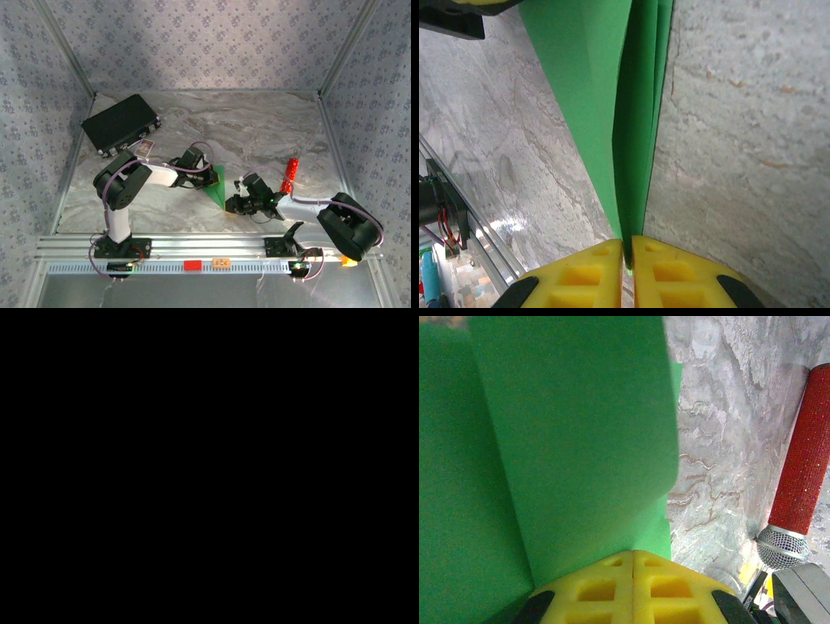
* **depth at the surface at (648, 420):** 0.08 metres
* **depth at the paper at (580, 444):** 0.06 metres
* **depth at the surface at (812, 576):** 0.13 metres
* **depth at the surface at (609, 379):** 0.07 metres
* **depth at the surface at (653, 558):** 0.08 metres
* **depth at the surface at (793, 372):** 0.23 metres
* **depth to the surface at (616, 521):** 0.08 metres
